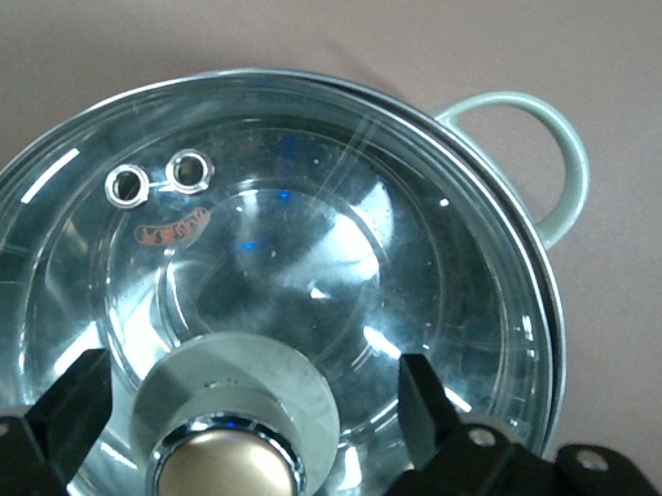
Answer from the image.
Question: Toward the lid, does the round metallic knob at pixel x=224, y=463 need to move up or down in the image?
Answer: up

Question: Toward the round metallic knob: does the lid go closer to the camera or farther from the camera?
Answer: closer

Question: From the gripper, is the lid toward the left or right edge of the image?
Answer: left

